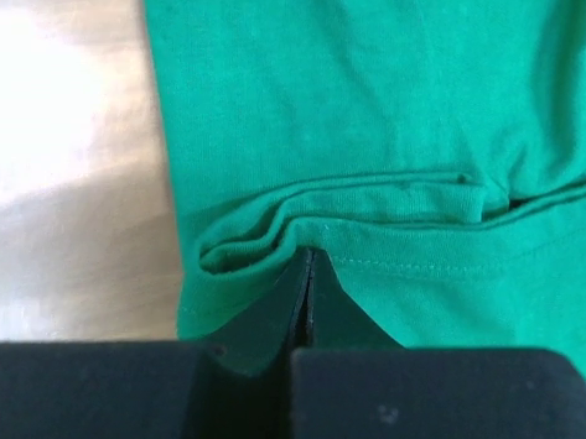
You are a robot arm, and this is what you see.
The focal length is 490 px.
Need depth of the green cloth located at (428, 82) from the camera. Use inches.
Depth: 5.7 inches.

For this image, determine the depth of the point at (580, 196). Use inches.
Approximately 6.8 inches.

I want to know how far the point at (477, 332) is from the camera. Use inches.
The depth is 6.8 inches.

